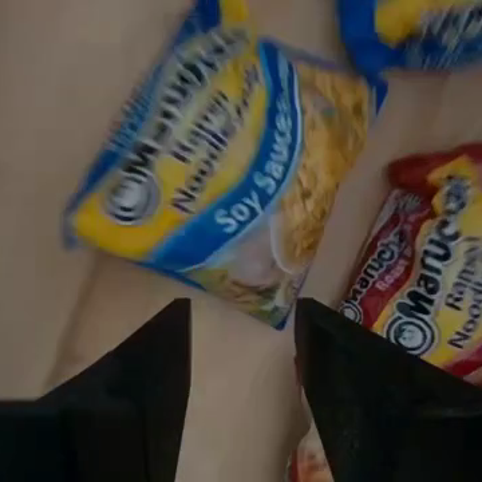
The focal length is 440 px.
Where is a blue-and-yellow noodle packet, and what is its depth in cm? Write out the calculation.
Location: (204, 198)
Endpoints: (171, 276), (275, 43)
Apparent size = √((275 − 171)² + (276 − 43)²) = 255 px
Actual size ≈ 10.7 cm
Distance = focal length × actual size / apparent size = 440 × 10.7 / 255 = 18.5 cm
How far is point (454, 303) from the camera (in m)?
0.192
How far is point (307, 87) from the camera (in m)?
0.192
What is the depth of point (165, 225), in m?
0.170
